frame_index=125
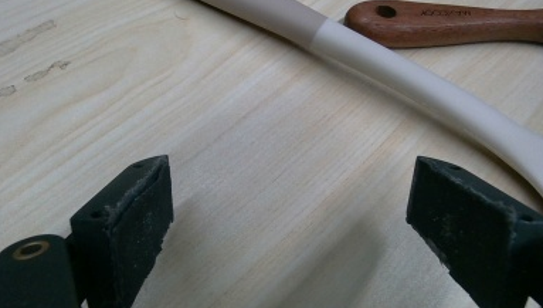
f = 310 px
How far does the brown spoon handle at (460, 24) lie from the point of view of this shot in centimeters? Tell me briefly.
Close to 14.4 centimeters.
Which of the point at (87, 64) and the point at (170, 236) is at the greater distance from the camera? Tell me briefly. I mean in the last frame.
The point at (87, 64) is the more distant one.
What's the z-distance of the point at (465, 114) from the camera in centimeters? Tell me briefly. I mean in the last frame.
It's roughly 12.3 centimeters from the lens.
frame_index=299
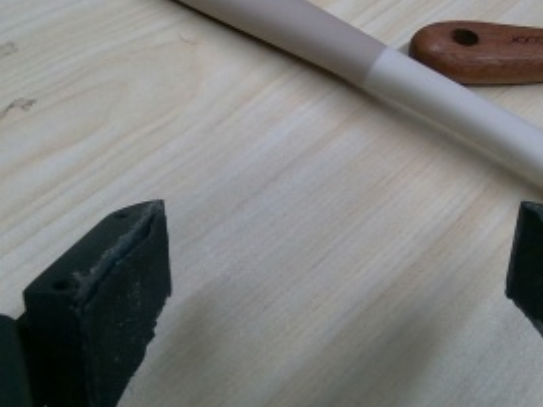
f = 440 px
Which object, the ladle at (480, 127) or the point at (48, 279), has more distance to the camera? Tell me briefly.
I'd go with the ladle at (480, 127).
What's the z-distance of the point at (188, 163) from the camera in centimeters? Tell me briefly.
13.7 centimeters or so.
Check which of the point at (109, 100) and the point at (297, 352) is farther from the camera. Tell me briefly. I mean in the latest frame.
The point at (109, 100), it's more distant.
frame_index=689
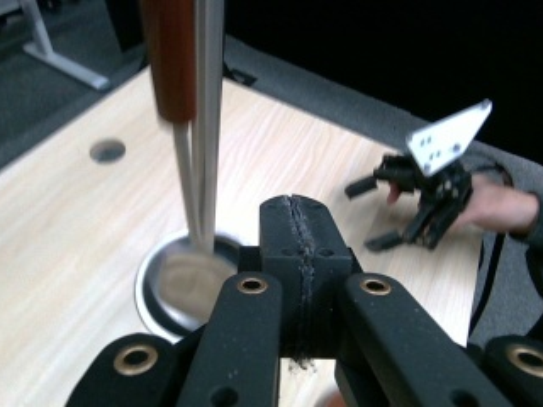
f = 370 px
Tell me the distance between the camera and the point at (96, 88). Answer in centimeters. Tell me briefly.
Somewhere near 160.4 centimeters.
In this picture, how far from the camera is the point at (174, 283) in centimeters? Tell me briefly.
Estimated at 40.2 centimeters.
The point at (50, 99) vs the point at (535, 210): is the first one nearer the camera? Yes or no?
No.
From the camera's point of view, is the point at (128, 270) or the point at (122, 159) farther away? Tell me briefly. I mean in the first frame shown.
I'd go with the point at (122, 159).
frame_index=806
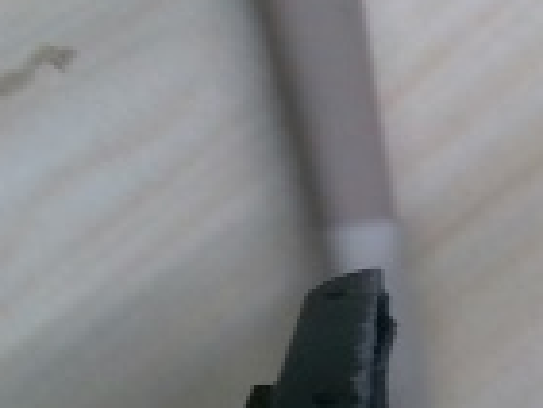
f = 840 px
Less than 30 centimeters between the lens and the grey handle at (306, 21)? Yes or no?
Yes.
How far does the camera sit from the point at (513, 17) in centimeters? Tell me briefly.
Looks like 17.2 centimeters.
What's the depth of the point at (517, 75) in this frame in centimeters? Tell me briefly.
It's 16.9 centimeters away.
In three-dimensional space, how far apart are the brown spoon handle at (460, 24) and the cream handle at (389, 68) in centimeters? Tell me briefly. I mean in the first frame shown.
roughly 5.1 centimeters
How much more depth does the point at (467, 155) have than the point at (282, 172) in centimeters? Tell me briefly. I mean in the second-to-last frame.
It's 106.3 centimeters farther away.
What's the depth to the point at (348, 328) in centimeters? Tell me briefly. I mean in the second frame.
Roughly 11.4 centimeters from the viewpoint.
